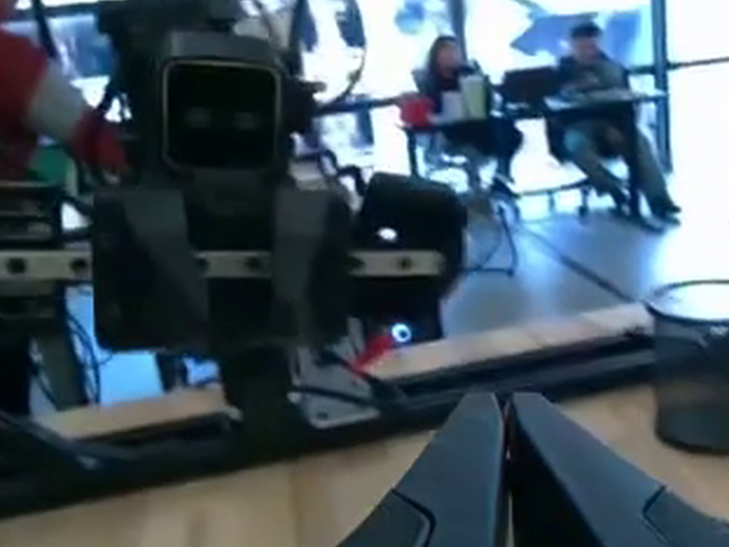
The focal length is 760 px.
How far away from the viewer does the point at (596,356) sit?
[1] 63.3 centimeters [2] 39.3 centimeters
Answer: 1
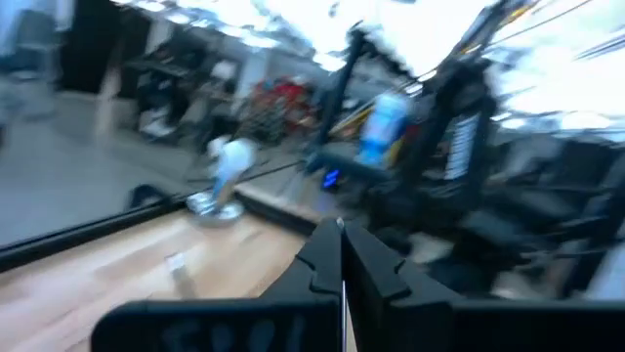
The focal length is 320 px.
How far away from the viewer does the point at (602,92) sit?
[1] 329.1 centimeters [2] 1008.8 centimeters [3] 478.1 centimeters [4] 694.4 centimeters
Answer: 1
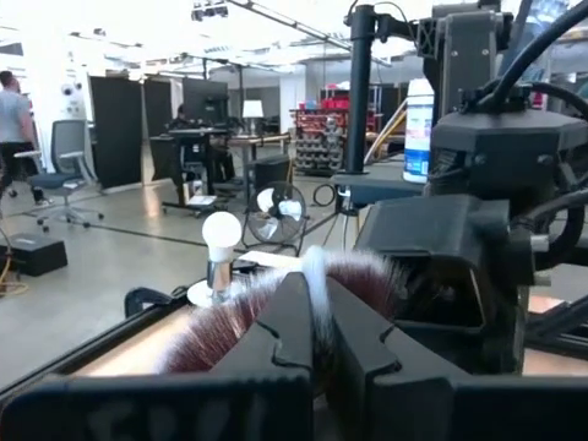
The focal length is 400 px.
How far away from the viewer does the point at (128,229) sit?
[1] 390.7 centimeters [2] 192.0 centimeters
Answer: 1
